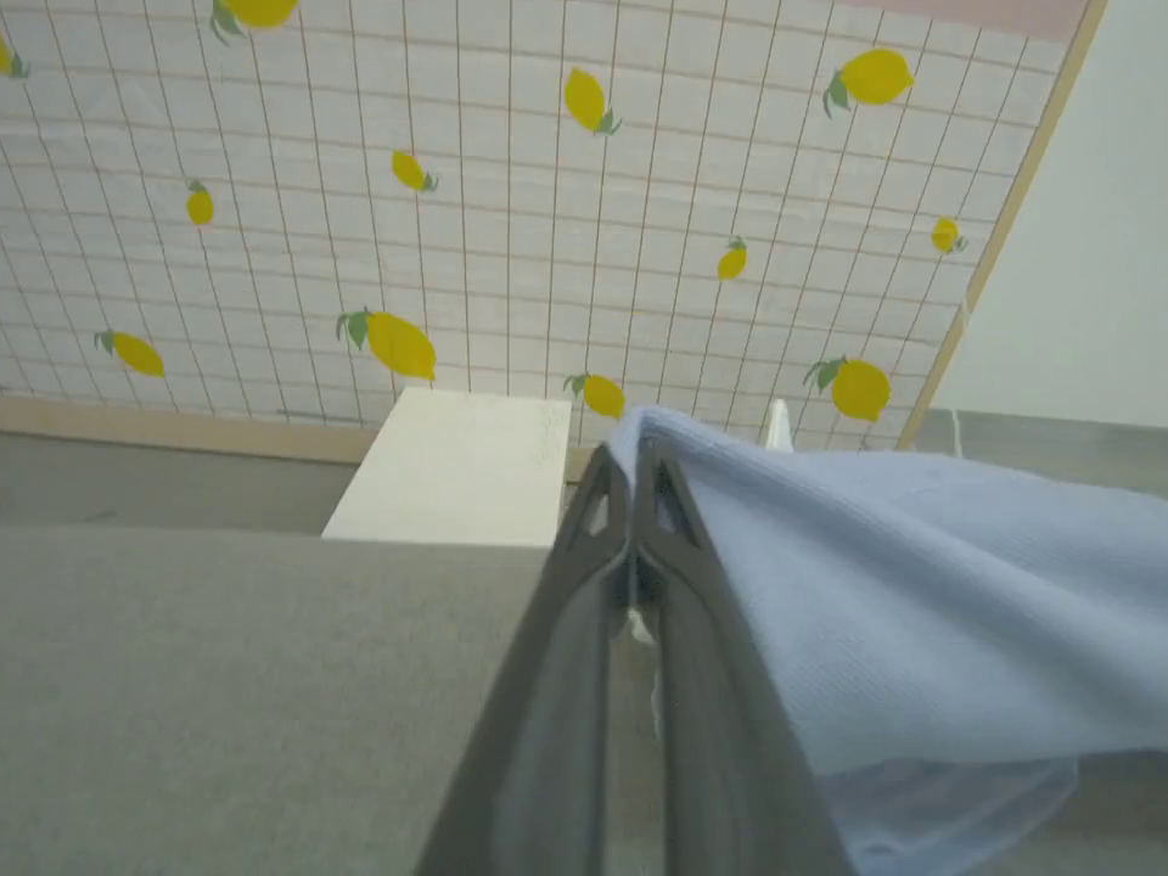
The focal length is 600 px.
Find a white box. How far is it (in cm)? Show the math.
Location: (454, 469)
Opposite edges: (362, 461), (565, 480)
Apparent size = √((565 − 362)² + (480 − 461)²) = 204 px
Real size ≈ 21.0 cm
Distance from the camera = focal length × real size / apparent size = 600 × 21.0 / 204 = 61.8 cm
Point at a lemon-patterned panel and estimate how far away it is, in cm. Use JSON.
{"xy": [563, 183], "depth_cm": 59.4}
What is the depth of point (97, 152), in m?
0.57
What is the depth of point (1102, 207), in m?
0.77
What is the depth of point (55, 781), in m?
0.17
